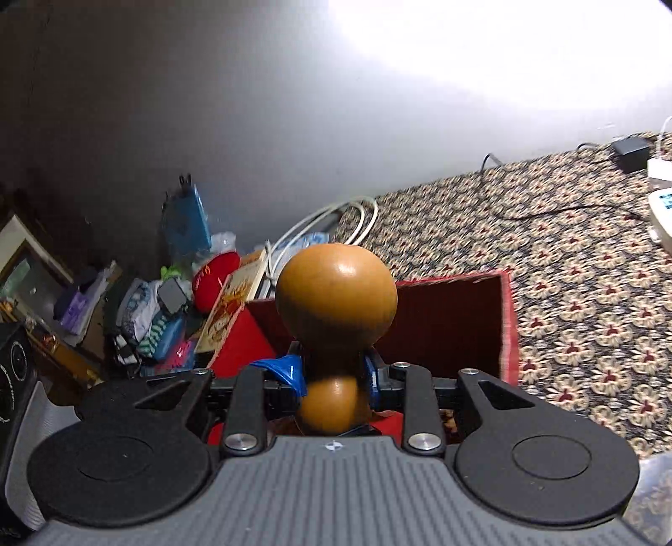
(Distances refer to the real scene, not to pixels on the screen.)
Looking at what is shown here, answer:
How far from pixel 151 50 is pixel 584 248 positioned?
0.931 m

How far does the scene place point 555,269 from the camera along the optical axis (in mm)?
302

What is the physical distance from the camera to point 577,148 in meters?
0.384

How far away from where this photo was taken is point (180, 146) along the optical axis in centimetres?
71.9

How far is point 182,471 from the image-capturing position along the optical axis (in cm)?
4.3

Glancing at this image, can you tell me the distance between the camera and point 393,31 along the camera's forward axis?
390mm

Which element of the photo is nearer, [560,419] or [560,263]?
[560,419]

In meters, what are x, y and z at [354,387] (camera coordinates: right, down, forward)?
(0.008, 0.043, 0.116)

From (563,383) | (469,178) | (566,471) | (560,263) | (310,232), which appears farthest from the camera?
(310,232)

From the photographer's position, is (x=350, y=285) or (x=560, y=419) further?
(x=350, y=285)

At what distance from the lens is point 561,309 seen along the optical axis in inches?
10.52

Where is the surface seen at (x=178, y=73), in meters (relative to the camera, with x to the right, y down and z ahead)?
(-0.367, -0.469, 0.555)

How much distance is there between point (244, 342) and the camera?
35.7 centimetres

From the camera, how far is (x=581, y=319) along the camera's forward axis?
0.802 ft

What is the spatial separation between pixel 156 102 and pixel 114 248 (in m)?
1.061

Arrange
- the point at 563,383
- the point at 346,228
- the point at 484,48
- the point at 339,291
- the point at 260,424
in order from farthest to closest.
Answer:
the point at 346,228
the point at 484,48
the point at 563,383
the point at 339,291
the point at 260,424

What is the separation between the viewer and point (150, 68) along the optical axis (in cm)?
55.5

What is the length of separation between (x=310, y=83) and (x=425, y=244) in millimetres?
365

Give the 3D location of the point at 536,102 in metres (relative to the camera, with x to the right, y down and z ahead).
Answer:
(0.335, -0.285, 0.384)

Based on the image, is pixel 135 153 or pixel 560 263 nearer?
pixel 560 263

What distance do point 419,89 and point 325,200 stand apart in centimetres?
33.9

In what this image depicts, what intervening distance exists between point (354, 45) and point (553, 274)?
1.529 feet

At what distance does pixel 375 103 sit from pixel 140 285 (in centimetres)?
71.6
